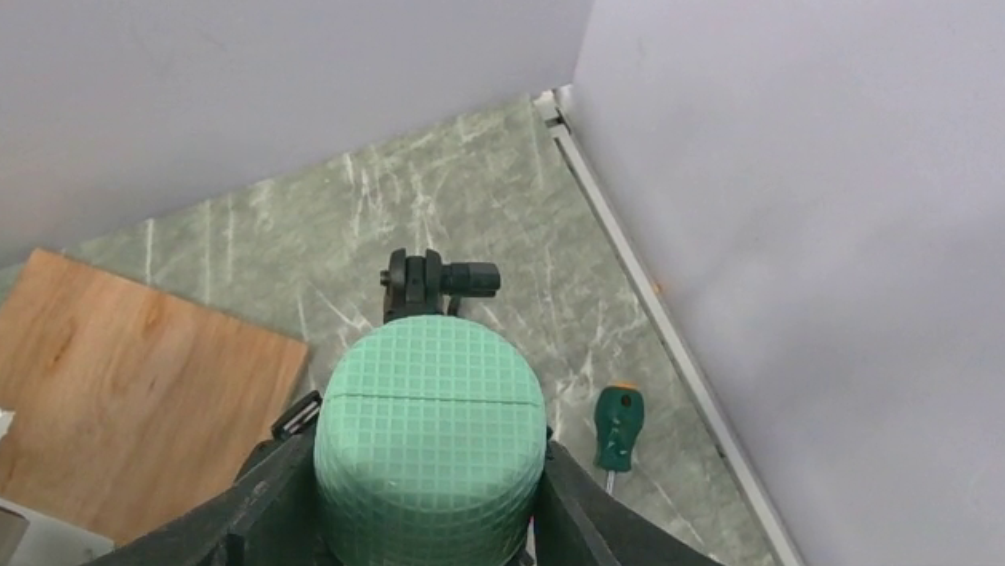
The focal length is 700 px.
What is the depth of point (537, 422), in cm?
11.3
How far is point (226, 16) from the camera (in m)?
0.41
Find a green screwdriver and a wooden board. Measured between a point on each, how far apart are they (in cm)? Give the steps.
Green screwdriver: pixel (620, 408), depth ≈ 47.7 cm
Wooden board: pixel (144, 384), depth ≈ 48.6 cm
Difference across the image ≈ 33.3 cm
Depth difference = 48.6 - 47.7 = 0.9 cm
Total distance = sqrt(difference across the image^2 + depth difference^2) = sqrt(33.3^2 + 0.9^2) = 33.3 cm
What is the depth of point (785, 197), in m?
0.40
